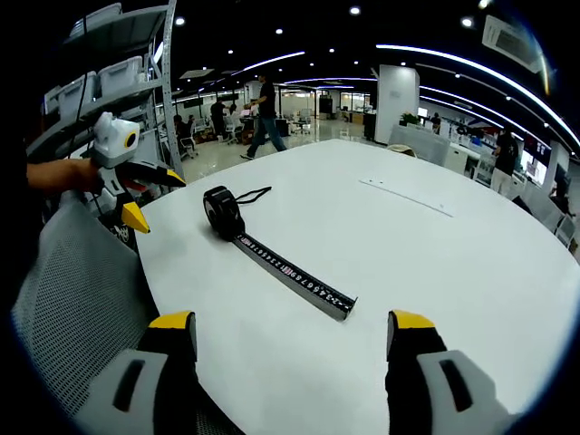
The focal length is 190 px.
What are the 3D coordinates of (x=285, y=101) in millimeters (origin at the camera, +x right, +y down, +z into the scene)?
(-237, -3893, 5225)

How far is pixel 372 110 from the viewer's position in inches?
191.14

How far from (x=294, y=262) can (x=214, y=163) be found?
3.601 m

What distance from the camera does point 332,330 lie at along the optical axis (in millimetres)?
194

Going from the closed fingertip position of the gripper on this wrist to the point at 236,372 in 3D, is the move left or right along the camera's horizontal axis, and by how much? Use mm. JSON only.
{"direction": "left", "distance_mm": 63}

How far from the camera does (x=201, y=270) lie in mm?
272

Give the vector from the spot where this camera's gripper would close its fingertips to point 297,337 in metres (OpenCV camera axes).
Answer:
(0.001, 0.066, 0.063)

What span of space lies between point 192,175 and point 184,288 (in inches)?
126.80

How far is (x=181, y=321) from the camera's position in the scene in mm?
86

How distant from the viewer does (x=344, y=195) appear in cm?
46.6

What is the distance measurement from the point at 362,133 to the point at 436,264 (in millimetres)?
5927

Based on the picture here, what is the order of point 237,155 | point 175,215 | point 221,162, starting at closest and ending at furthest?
point 175,215
point 221,162
point 237,155

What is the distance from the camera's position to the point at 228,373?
14.8 cm

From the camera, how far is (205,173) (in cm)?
291.8

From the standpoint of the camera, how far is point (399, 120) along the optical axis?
4082mm

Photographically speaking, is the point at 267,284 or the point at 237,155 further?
the point at 237,155

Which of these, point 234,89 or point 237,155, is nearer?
point 237,155

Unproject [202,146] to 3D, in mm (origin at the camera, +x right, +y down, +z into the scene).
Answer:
(-2603, -2230, 4743)

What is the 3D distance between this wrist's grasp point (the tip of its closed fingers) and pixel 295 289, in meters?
0.119

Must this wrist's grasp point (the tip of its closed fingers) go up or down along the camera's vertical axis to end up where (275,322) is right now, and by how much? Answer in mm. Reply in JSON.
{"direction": "down", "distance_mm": 54}

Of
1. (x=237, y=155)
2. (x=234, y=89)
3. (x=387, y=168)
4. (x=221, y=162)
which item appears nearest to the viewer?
(x=387, y=168)

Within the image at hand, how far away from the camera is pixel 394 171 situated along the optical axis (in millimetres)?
632

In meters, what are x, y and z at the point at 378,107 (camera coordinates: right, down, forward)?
(2.408, -3.311, 4.321)

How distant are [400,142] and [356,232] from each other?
114.5 centimetres

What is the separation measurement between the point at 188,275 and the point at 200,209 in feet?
0.694

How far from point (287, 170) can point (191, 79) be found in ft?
20.797

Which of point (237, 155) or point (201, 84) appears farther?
point (201, 84)
